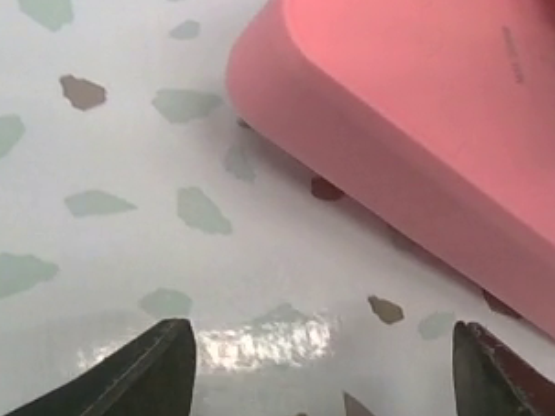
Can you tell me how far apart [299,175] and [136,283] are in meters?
0.050

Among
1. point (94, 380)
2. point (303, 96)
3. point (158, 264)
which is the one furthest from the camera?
point (158, 264)

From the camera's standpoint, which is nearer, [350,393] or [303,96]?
[303,96]

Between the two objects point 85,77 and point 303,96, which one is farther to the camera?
point 85,77

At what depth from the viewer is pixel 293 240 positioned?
0.182 meters

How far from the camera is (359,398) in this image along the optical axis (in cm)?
17.3

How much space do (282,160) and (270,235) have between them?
0.069ft

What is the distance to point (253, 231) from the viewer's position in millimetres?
180

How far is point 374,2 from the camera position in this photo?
0.499 ft

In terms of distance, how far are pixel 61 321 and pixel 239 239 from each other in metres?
0.045

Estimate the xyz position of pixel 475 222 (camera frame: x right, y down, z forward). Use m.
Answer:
(0.045, 0.003, 0.157)

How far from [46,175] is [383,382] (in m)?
0.095

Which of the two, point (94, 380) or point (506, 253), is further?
point (506, 253)

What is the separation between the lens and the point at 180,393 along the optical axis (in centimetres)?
13.7

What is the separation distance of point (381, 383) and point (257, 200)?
0.056m

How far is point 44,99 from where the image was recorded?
179 millimetres

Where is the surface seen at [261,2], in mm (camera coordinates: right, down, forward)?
(-4, -58, 203)

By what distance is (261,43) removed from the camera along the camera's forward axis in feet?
0.483

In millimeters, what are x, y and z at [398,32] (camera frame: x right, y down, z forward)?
(26, -38, 153)

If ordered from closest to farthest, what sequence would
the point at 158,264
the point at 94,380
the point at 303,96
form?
the point at 94,380, the point at 303,96, the point at 158,264

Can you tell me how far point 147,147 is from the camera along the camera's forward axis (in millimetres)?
181

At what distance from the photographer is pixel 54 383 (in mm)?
158

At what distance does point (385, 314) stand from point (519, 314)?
40mm
